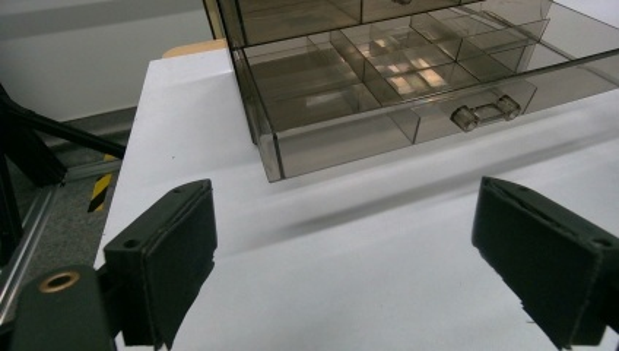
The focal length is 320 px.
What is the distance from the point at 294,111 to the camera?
219mm

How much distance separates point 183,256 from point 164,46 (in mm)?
1378

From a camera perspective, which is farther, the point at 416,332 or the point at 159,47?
the point at 159,47

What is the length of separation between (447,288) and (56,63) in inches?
58.52

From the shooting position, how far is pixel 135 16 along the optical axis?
1141mm

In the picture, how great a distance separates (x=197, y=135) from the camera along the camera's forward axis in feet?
0.814

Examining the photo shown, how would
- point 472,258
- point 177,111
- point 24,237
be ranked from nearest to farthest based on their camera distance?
point 472,258
point 177,111
point 24,237

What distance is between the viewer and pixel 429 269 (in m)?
0.152

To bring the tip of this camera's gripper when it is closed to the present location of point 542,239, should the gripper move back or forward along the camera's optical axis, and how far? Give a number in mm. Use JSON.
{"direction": "back", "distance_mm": 50}

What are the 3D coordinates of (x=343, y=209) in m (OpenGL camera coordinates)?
(0.019, -0.020, -0.184)

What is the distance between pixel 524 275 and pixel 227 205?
6.23 inches

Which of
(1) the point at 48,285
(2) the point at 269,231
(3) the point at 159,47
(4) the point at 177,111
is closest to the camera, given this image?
(1) the point at 48,285

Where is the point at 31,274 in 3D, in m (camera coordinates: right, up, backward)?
(-0.767, -0.271, -0.866)

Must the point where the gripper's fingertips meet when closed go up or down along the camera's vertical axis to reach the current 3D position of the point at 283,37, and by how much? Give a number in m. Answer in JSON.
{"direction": "up", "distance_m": 0.089}

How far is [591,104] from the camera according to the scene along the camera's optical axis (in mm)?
236

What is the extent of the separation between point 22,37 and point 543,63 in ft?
4.851

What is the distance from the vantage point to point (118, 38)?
1.166 m

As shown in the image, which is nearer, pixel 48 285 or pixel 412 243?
pixel 48 285

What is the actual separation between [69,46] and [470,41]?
4.542ft

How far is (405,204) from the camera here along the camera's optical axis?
183 mm

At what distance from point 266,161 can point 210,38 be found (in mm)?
1339

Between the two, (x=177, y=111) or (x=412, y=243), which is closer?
(x=412, y=243)

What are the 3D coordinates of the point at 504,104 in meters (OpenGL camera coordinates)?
(0.101, 0.037, -0.164)

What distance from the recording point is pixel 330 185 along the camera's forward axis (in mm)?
199

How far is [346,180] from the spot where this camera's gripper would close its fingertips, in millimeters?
88

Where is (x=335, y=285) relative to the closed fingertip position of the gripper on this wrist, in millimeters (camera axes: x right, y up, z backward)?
(2, -45, -37)

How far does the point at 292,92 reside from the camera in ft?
0.696
